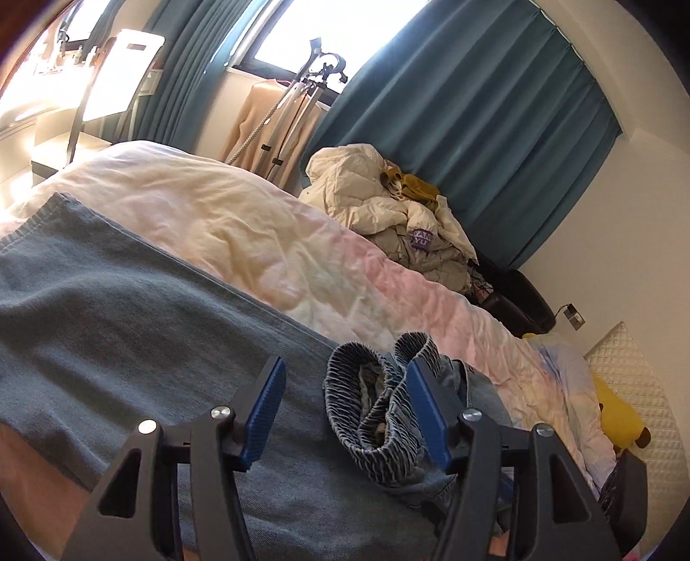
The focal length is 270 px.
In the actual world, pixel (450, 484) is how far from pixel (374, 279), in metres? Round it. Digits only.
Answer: 0.35
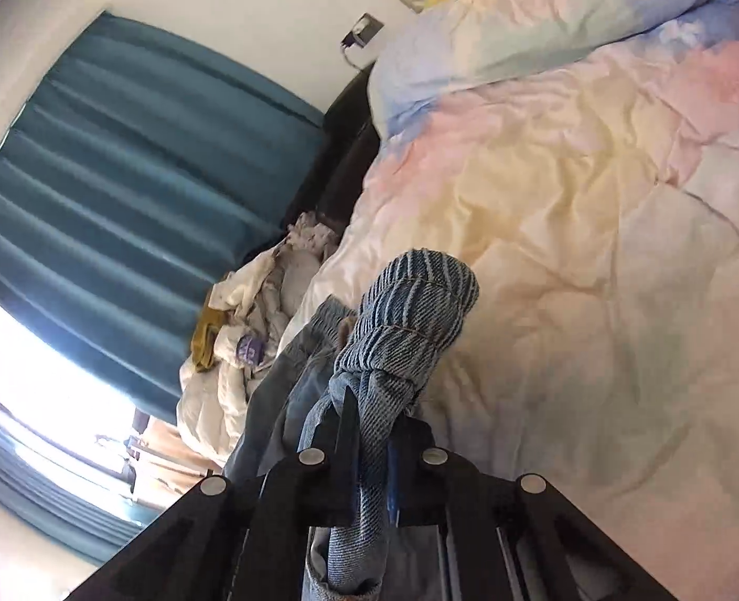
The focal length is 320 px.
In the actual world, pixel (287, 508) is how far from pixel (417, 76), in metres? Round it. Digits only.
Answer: 0.61
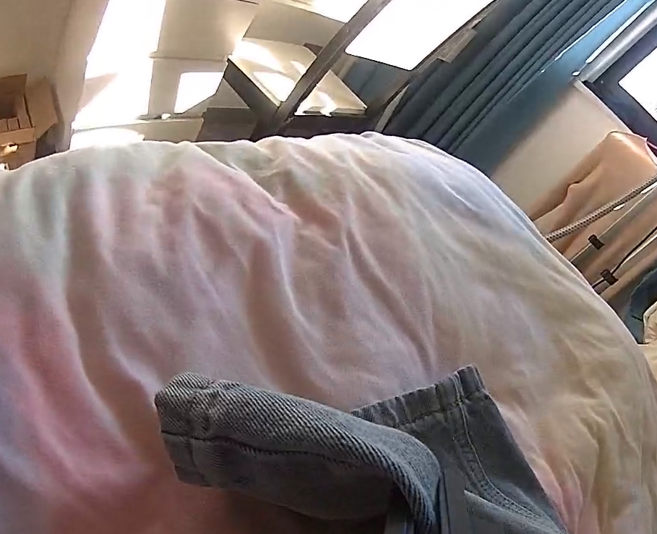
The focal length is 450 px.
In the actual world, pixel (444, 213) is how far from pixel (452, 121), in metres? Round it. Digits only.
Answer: 1.27
